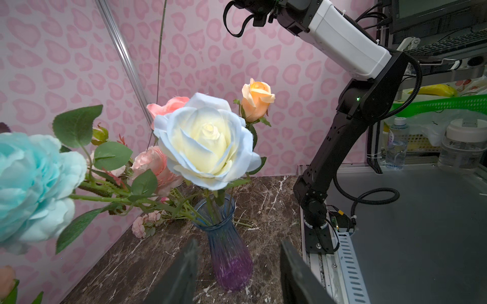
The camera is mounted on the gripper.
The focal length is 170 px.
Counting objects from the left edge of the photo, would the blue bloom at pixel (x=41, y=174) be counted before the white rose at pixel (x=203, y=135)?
Yes
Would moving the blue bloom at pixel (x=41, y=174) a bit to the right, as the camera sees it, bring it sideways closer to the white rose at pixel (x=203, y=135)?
Yes
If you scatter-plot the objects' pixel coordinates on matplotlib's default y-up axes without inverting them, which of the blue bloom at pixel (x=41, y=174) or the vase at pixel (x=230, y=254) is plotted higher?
The vase
